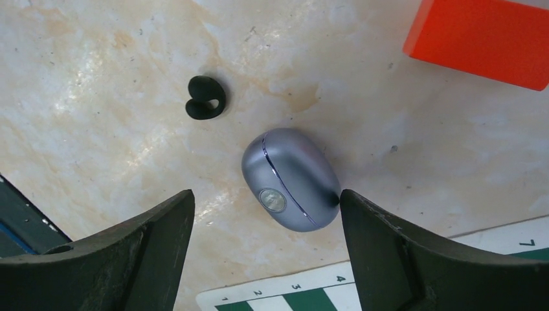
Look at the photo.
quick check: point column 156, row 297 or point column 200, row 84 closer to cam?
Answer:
point column 156, row 297
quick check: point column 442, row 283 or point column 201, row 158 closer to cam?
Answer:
point column 442, row 283
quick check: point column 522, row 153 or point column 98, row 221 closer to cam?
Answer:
point column 522, row 153
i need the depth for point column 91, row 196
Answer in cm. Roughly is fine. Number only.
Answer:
24
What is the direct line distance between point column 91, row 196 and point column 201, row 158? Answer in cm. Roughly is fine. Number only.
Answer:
12
